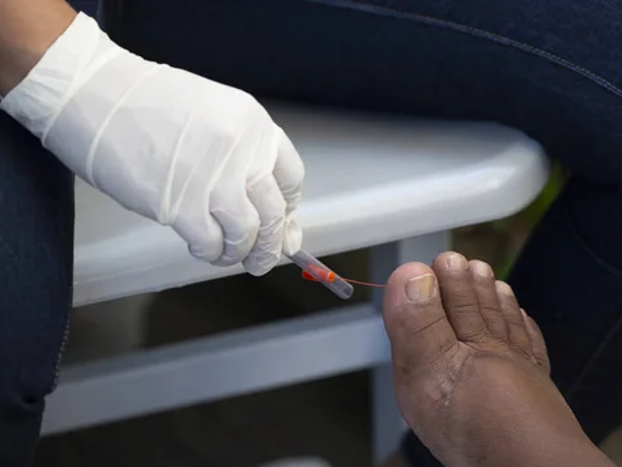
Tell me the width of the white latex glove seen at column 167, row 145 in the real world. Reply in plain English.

I'd put it at 8.3 centimetres.

